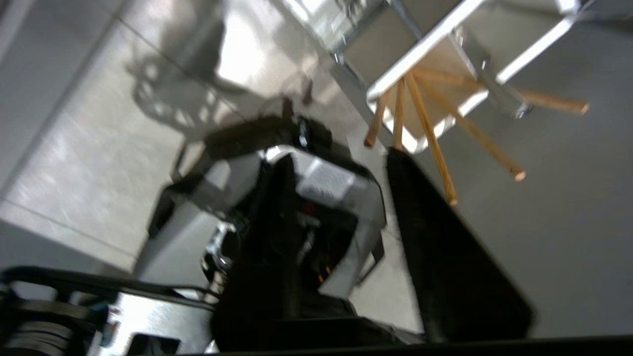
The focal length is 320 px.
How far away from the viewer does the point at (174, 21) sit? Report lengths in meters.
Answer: The picture puts the point at (174, 21) at a depth of 0.738 meters.
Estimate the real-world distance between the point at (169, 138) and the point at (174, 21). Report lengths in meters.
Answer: Between the point at (169, 138) and the point at (174, 21), the distance is 0.299 meters.
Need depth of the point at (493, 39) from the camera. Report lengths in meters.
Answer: The depth of the point at (493, 39) is 0.287 meters.
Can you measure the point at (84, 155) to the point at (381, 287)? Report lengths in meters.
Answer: Taking depth into account, the point at (84, 155) and the point at (381, 287) are 1.111 meters apart.
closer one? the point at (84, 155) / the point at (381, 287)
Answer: Comparing how far the point at (84, 155) and the point at (381, 287) are from the camera, the nearer is the point at (84, 155).
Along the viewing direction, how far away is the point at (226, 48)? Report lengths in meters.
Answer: The point at (226, 48) sits 0.780 meters from the camera.
